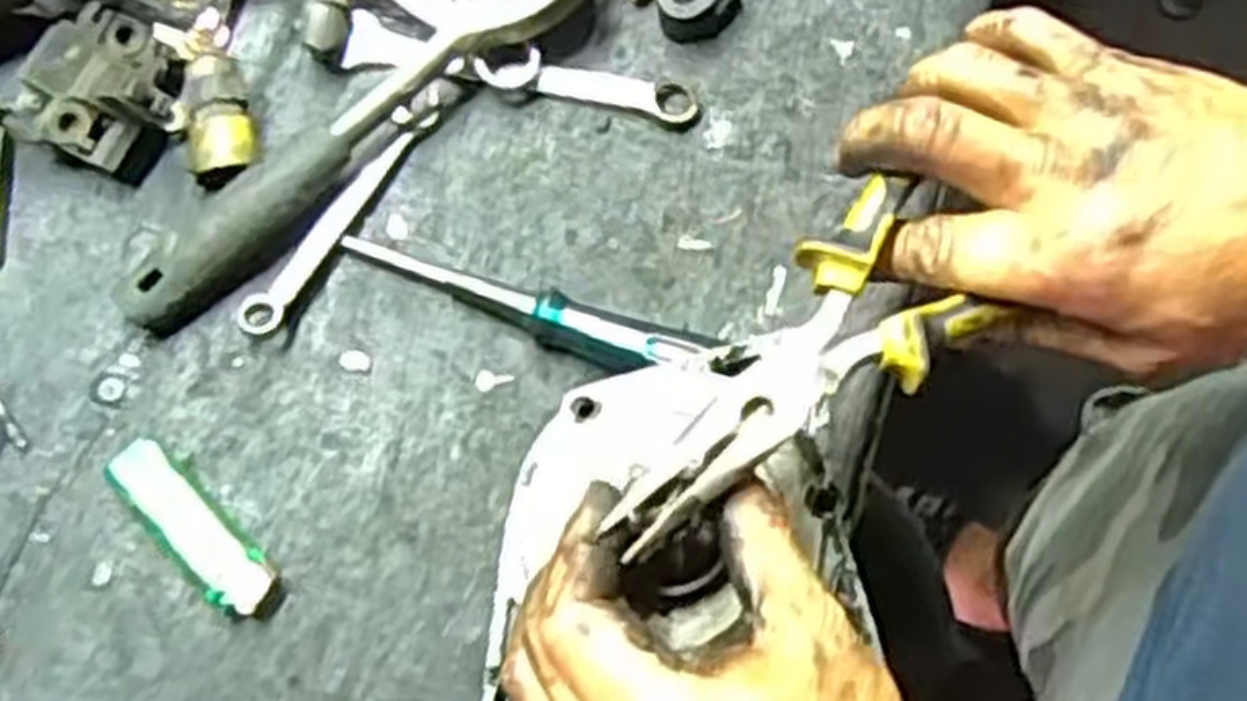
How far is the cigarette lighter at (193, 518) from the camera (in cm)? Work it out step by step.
Endpoints: (124, 449), (267, 615)
Real span ≈ 8.2 cm
Apparent span = √((267 - 124)² + (615 - 449)²) = 219 px
Focal length ≈ 1270 px
Distance from the camera = focal length · real span / apparent span = 1270 · 8.2 / 219 = 47.6 cm
